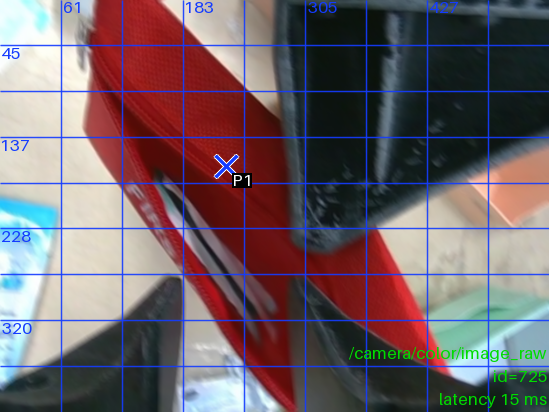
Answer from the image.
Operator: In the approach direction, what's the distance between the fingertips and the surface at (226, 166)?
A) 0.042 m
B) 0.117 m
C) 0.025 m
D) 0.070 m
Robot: C) 0.025 m
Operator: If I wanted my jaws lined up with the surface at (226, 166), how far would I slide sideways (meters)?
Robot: left by 0.002 m
